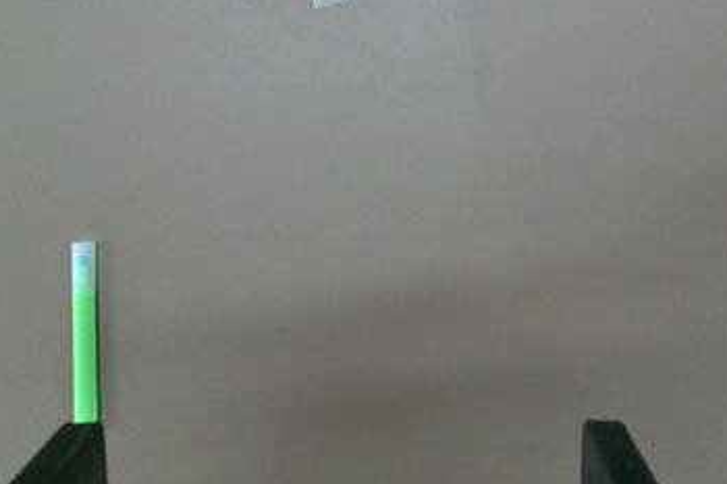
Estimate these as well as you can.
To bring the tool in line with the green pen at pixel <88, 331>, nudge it left.
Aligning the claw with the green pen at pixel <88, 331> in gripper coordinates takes 203 millimeters left and 108 millimeters down.
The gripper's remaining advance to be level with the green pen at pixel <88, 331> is 380 millimeters.
